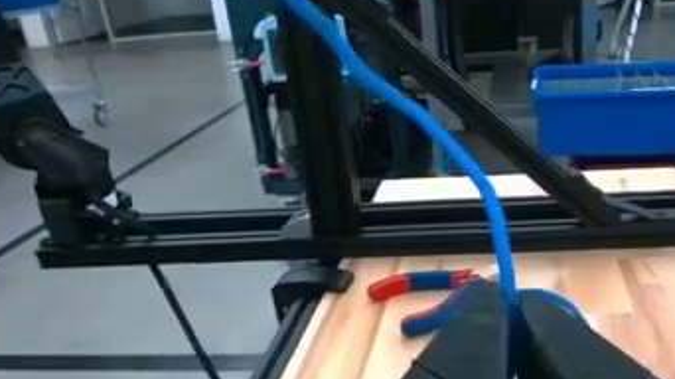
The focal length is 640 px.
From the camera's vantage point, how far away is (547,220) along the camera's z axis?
0.530 meters

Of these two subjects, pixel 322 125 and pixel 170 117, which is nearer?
pixel 322 125

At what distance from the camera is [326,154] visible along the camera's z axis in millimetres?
518

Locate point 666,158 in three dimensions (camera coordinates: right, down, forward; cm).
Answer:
(97.3, -9.3, 176.2)

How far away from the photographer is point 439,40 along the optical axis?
2337 mm

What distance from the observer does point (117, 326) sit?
1996mm

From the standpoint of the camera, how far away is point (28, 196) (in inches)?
129.71

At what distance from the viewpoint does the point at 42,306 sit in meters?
2.202

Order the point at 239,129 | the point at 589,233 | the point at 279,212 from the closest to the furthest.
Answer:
the point at 589,233
the point at 279,212
the point at 239,129

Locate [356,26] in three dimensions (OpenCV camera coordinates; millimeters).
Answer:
(16, -120, 480)

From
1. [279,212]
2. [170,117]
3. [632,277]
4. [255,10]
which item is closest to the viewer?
[632,277]

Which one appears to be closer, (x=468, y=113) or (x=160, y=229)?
(x=468, y=113)

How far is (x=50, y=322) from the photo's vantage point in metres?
2.093

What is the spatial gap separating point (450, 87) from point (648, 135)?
5.006 feet

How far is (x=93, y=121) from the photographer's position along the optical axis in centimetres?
428.8

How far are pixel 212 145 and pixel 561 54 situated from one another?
6.302 ft

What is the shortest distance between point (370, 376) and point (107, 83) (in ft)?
17.827

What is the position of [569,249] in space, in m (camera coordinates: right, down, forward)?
(0.188, 0.049, 0.495)

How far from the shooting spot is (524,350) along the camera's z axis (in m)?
0.086

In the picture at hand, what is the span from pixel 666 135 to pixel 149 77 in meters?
4.429

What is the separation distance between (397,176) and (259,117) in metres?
0.566

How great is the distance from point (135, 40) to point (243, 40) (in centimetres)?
426.9

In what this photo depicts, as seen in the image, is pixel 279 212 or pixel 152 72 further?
pixel 152 72
